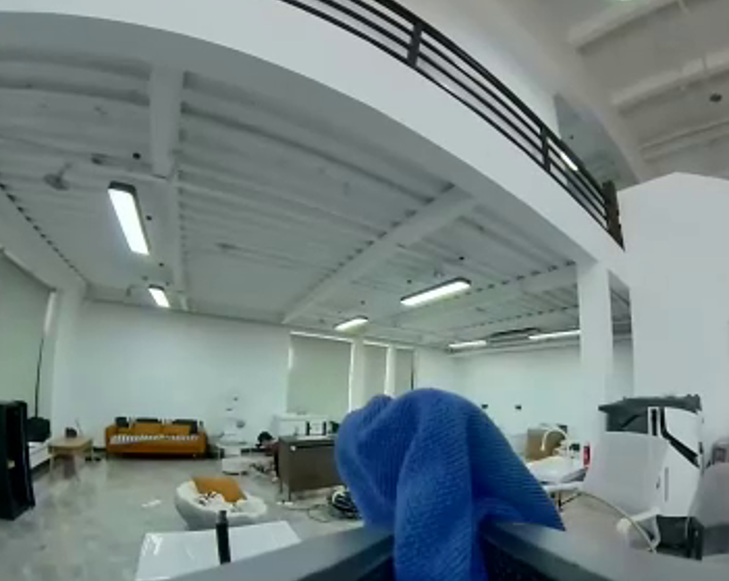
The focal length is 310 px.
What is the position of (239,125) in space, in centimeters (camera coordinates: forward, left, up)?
(198.7, 80.4, 105.0)

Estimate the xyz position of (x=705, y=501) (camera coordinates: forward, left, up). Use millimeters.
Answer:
(603, -1364, -799)

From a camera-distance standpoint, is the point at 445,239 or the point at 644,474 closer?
the point at 644,474

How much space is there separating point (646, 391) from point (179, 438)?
23.256 feet

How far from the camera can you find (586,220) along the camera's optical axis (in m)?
2.485

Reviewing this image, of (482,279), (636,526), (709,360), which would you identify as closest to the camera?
(636,526)

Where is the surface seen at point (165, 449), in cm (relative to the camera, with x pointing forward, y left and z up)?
(490.4, 367.5, -255.3)

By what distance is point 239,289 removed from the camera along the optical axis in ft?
16.866

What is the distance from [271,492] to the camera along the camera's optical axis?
3601 mm

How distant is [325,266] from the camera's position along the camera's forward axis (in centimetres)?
413.4

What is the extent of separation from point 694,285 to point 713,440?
165.7cm

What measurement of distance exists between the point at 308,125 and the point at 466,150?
0.957 metres

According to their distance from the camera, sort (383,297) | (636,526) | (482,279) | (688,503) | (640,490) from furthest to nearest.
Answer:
1. (383,297)
2. (482,279)
3. (688,503)
4. (640,490)
5. (636,526)

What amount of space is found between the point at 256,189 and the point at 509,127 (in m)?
2.148

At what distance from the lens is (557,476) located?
5.658 feet

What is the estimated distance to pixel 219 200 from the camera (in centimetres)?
281.5

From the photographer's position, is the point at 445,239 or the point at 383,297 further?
the point at 383,297

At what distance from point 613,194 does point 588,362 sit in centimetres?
259.2

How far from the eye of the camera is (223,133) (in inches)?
80.42

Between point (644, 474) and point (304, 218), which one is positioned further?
point (304, 218)

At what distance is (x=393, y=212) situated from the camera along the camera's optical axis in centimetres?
280.4

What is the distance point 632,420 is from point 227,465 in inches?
215.25

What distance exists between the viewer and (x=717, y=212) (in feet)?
7.021
